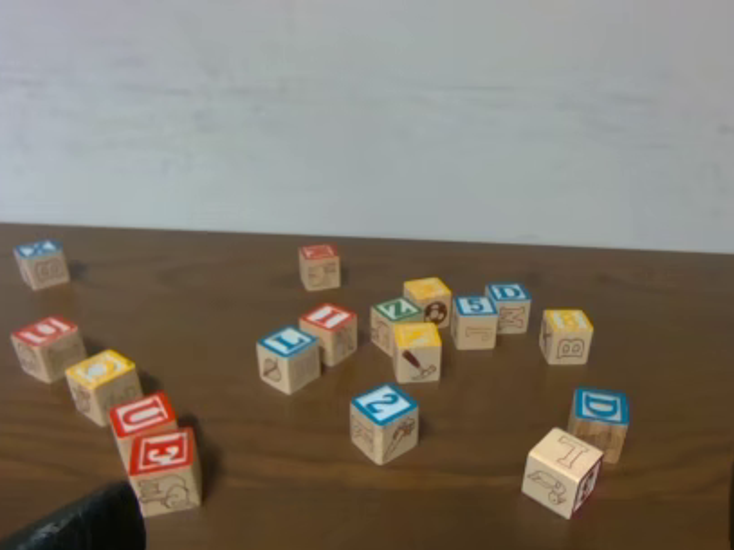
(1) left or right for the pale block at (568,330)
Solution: right
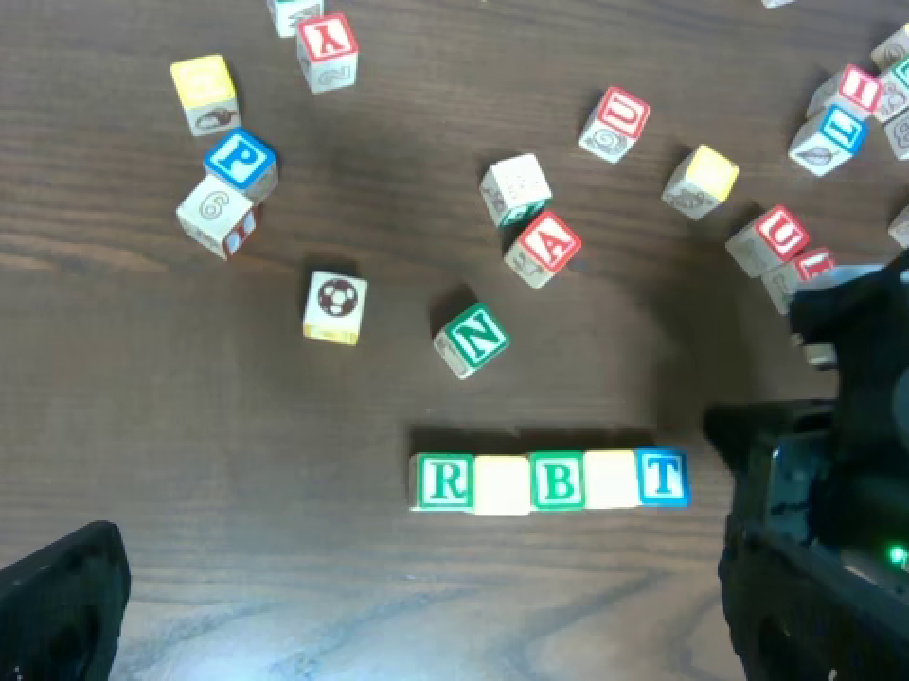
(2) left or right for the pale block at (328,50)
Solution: left
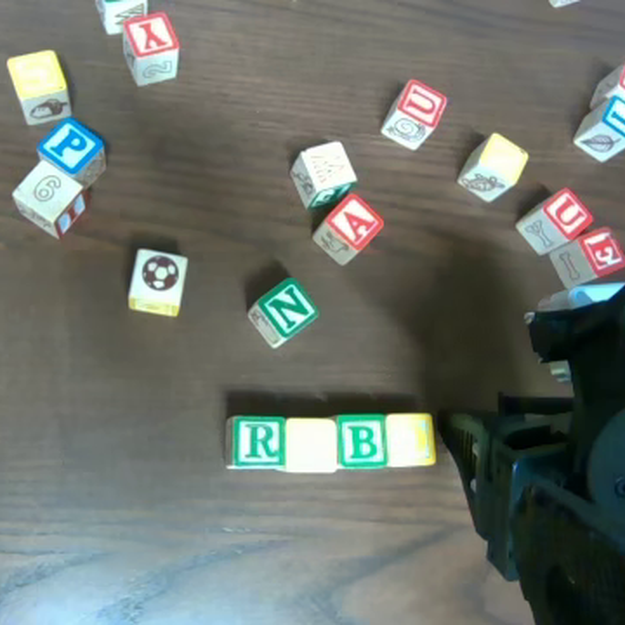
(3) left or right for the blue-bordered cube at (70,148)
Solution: left
